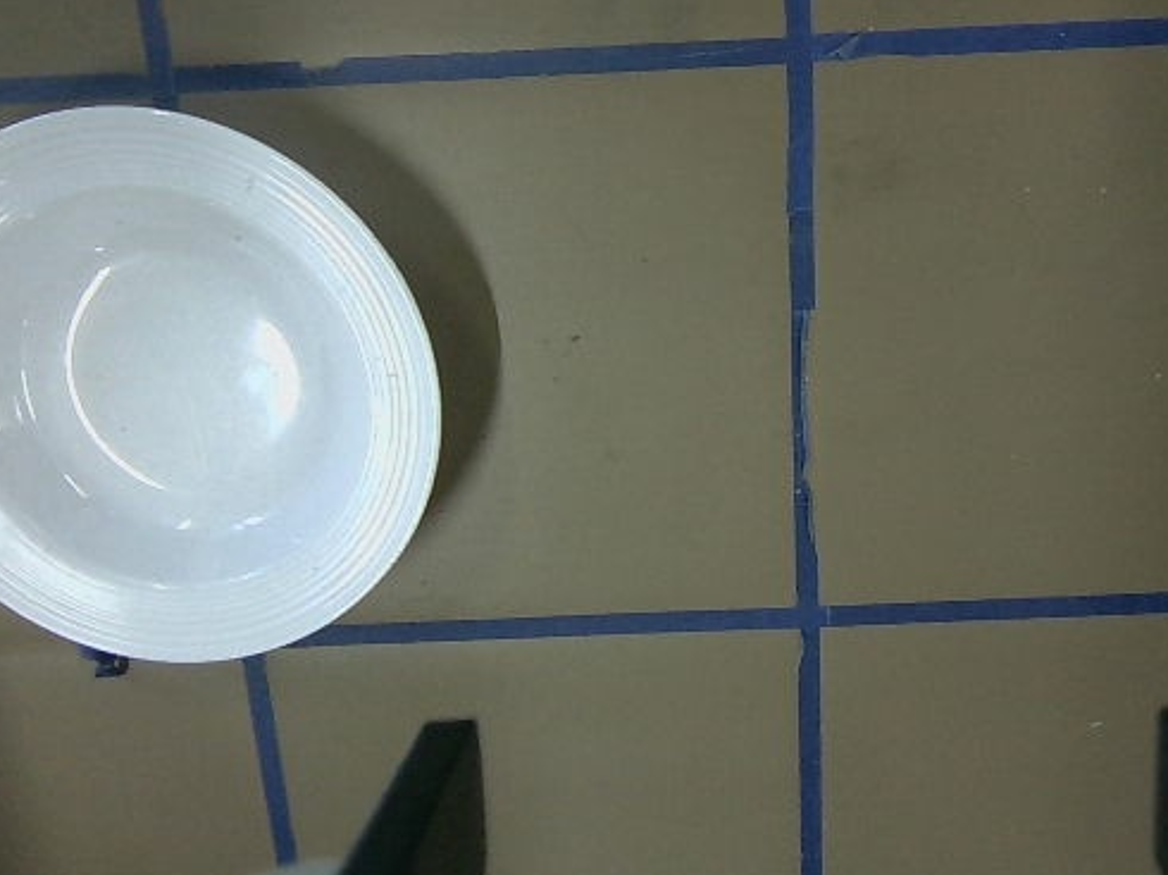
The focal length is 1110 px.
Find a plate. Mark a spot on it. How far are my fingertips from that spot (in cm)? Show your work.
Where the fingertips would meet: at (811, 737), depth ≈ 16.0 cm
Plate: at (189, 382), depth ≈ 44.7 cm
Ahead = object depth − fingertip depth = 44.7 − 16.0 = 28.7 cm
Right of the fingertips ≈ -23.0 cm
Down from the fingertips ≈ -4.0 cm
Total distance = √(ahead² + right² + down²) = √(28.7² + (-23.0)² + (-4.0)²) = 37.0 cm
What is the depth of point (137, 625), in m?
0.450
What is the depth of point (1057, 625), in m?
0.483
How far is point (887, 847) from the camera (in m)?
0.512
